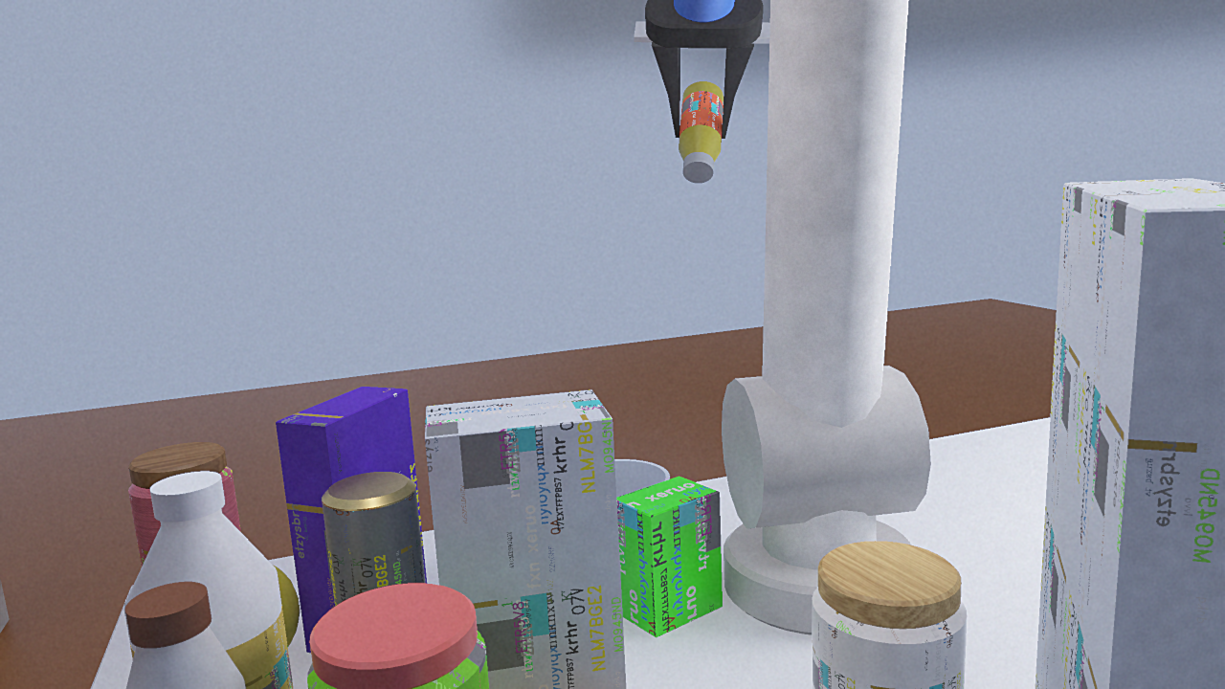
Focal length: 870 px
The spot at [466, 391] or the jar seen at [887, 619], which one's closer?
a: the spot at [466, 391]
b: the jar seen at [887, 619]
b

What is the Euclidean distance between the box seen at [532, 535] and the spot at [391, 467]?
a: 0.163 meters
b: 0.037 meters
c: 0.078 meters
a

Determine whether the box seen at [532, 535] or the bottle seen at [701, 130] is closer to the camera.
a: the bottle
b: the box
b

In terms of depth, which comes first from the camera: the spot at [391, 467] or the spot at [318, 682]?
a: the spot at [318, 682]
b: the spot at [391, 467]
a

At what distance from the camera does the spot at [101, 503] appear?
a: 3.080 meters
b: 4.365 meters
a

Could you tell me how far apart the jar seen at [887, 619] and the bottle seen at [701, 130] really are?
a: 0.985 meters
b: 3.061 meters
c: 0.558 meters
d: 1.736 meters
c

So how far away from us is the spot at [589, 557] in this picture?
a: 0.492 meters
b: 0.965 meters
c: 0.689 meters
a

